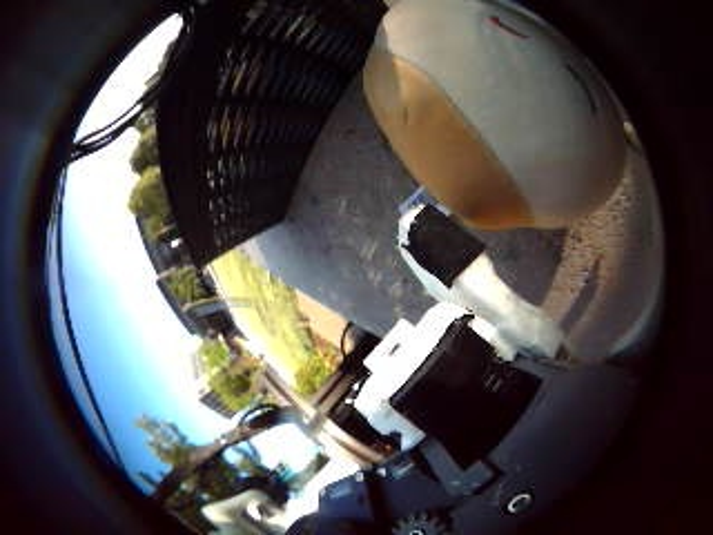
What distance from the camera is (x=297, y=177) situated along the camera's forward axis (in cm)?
18.7

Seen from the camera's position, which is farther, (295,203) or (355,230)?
(295,203)

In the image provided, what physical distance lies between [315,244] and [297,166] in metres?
0.111

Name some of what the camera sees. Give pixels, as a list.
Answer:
- black mesh container (257,121)
- plush toy (500,110)

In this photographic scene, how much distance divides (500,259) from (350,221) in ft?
0.486

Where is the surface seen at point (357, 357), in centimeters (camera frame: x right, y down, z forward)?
(0.2, 20.0, 33.4)

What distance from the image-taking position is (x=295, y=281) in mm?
360

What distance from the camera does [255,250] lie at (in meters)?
0.427

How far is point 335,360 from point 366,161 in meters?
2.259

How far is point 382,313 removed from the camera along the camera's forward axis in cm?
23.5

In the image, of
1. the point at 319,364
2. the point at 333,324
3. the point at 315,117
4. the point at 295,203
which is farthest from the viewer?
the point at 319,364

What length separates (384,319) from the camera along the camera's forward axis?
24.1cm

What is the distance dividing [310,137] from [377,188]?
0.086 metres

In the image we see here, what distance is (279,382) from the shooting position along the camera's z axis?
0.317m

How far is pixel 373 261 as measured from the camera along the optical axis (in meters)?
0.195

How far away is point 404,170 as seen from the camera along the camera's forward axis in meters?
0.124

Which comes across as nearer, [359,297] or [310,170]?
[310,170]

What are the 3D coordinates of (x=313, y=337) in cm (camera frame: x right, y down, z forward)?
(-60.9, 103.3, 222.4)
